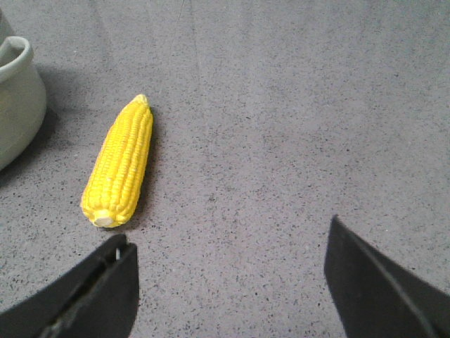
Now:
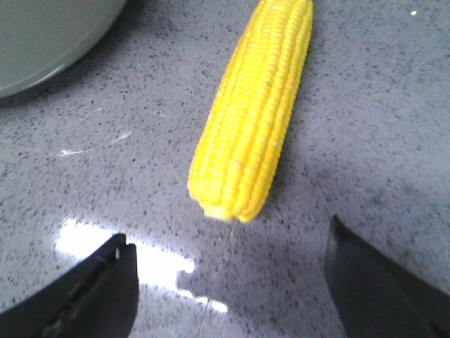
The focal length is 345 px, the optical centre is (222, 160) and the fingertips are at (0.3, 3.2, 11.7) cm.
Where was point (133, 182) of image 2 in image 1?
[45, 232]
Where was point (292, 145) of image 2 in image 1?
[155, 184]
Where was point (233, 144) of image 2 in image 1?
[106, 171]
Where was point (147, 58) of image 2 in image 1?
[53, 162]
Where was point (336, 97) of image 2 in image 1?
[178, 155]
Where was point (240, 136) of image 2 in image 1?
[110, 167]
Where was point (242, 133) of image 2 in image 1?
[111, 165]
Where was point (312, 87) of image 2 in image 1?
[163, 153]
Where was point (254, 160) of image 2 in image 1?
[121, 177]
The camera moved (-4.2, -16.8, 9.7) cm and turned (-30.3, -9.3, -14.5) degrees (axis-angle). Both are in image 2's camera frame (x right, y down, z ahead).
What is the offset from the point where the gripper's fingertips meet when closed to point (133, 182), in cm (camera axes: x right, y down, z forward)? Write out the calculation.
Match in image 1: (45, 232)
Lens distortion: small
Without the rotation = (45, 232) rotated by (30.3, 9.3, 14.5) degrees = (114, 7)
Disparity in y = 7 - 182 = -175 px
Pixels from centre = 7 - 160 = -153 px
Depth = (focal length · move down - pixels from centre · move ahead) / disparity = (345 · (-16.8) - (-153) · 9.7) / (-175) = (-5796 - (-1484.1)) / (-175) = -4311.9 / (-175) = 24.6 cm
Right of the camera = (x - centre x) · depth / focal length = (133 - 222) · 24.6 / 345 = -6.3 cm
Down from the camera = (y - centre y) · depth / focal length = (182 - 160) · 24.6 / 345 = 1.6 cm
From the fingertips = (right, down, depth) - fingertips = (-6.3, 1.6, 24.6) - (0.3, 3.2, 11.7) = (-6.6, -1.6, 12.9) cm
Would closing now pinch that exact spot? no
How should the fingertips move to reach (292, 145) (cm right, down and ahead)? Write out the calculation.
Match in image 1: (155, 184)
Lens distortion: small
Without the rotation = (155, 184) rotated by (30.3, 9.3, 14.5) degrees = (229, -20)
Disparity in y = -20 - 145 = -165 px
Pixels from centre = -20 - 160 = -180 px
Depth = (focal length · move down - pixels from centre · move ahead) / disparity = (345 · (-16.8) - (-180) · 9.7) / (-165) = (-5796 - (-1746)) / (-165) = -4050 / (-165) = 24.5 cm
Right of the camera = (x - centre x) · depth / focal length = (292 - 222) · 24.5 / 345 = 5.0 cm
Down from the camera = (y - centre y) · depth / focal length = (145 - 160) · 24.5 / 345 = -1.1 cm
From the fingertips = (right, down, depth) - fingertips = (5.0, -1.1, 24.5) - (0.3, 3.2, 11.7) = (4.7, -4.3, 12.8) cm
Would closing now pinch that exact spot? no
